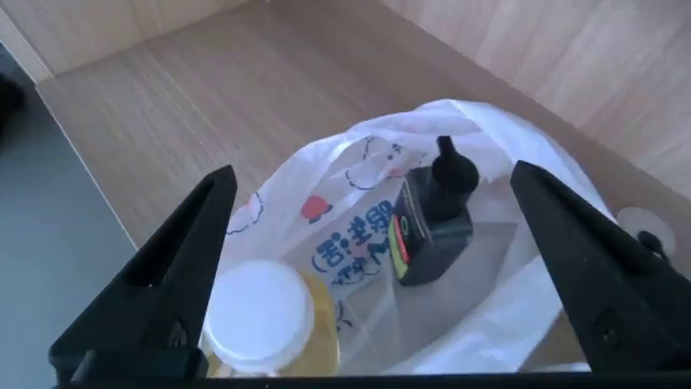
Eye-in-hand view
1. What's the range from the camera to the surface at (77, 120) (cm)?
40.4 cm.
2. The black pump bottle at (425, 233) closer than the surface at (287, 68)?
Yes.
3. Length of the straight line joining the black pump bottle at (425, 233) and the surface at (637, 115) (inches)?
11.9 in.
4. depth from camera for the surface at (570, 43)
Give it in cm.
37.9 cm.
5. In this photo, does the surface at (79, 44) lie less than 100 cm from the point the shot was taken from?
Yes.
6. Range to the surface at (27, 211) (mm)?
1174 mm.
